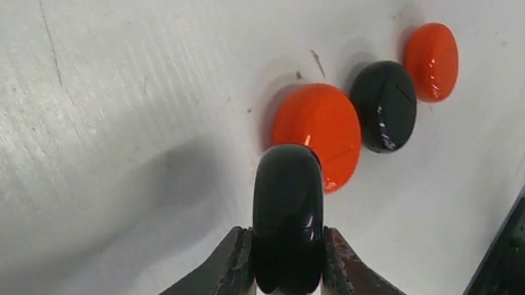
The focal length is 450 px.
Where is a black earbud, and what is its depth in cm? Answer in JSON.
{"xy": [286, 254], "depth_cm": 12.0}
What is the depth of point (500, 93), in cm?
42.5
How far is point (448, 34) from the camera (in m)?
0.279
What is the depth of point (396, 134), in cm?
23.8
